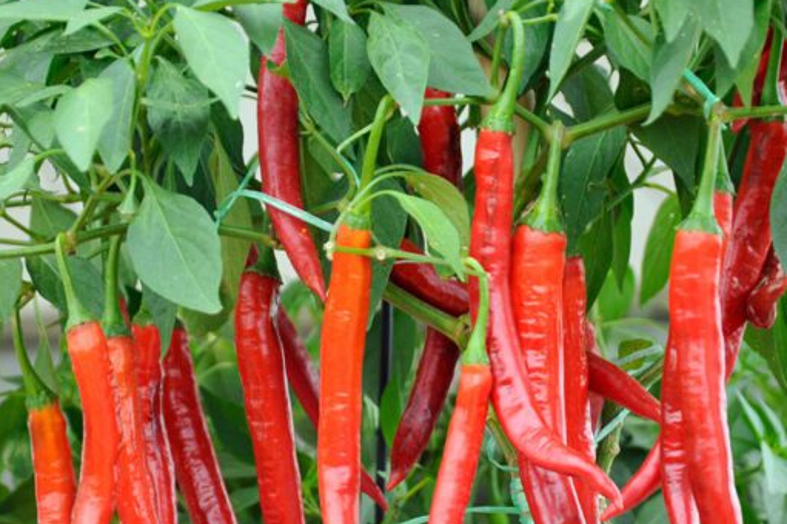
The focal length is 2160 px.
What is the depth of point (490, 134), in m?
0.667
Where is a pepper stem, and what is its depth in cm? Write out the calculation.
Location: (512, 83)
Edges: (499, 131), (519, 17)
Size in pixels = √((519 - 499)² + (131 - 17)²) = 116 px
True size ≈ 3.6 cm
Distance = focal length × true size / size in pixels = 2160 × 3.6 / 116 = 67.0 cm
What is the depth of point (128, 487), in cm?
70.5
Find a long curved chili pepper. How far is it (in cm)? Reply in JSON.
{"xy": [710, 418], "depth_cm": 65.5}
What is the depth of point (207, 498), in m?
0.782
